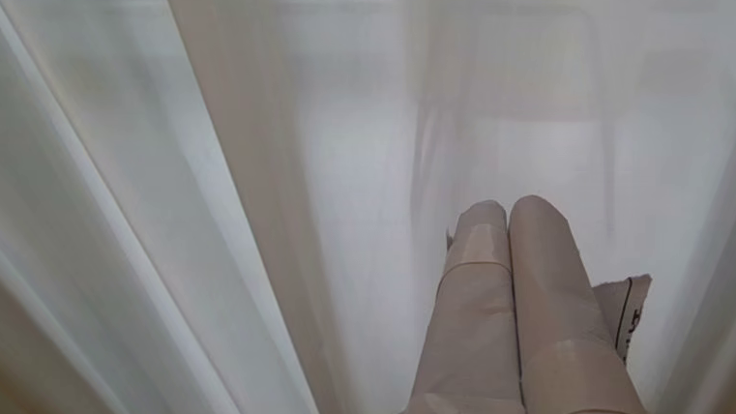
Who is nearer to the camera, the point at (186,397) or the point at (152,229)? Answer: The point at (152,229)
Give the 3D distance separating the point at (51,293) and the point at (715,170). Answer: 81.5 cm
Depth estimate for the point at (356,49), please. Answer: 61.8 cm
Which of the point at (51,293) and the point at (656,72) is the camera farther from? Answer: The point at (51,293)
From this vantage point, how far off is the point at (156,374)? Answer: 96.8 cm
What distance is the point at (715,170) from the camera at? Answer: 71.8 cm
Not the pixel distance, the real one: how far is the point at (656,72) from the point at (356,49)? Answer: 31.8 cm
